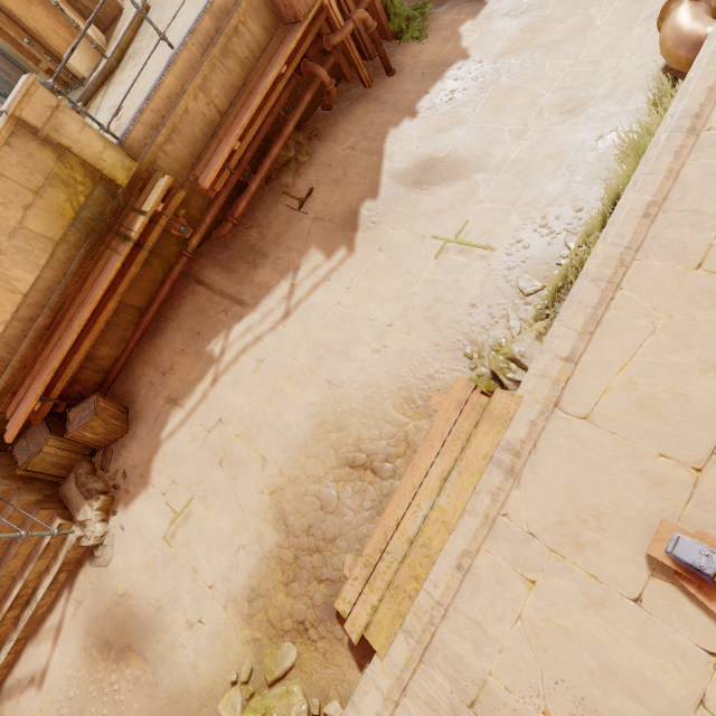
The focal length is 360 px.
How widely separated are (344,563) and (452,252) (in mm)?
4444

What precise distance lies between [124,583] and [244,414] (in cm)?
274

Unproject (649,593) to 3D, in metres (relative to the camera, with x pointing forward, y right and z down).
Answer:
(2.61, 2.12, 1.72)

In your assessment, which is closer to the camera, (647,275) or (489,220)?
(647,275)

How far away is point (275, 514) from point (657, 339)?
178 inches

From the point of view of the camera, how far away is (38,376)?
565 centimetres

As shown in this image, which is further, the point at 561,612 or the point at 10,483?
the point at 10,483

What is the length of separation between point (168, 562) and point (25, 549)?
2.40 metres

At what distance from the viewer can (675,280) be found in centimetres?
316

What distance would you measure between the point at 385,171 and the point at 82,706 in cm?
910

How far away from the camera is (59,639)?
4.98m

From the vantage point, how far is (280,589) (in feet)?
13.8

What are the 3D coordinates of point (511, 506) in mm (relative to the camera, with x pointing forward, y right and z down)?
(3203, 1376, 1326)

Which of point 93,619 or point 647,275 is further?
point 93,619

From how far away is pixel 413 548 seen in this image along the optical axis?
11.4 feet

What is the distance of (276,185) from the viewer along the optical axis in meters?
7.32

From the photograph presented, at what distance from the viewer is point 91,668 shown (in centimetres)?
463

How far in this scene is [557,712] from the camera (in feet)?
8.65

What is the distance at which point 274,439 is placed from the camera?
5.12 m

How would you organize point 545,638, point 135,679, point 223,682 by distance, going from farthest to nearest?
point 135,679 → point 223,682 → point 545,638

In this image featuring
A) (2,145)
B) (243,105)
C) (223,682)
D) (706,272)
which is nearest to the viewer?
(706,272)

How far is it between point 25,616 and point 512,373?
24.8ft

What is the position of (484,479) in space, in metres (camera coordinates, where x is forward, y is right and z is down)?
(3.34, 1.19, 1.13)
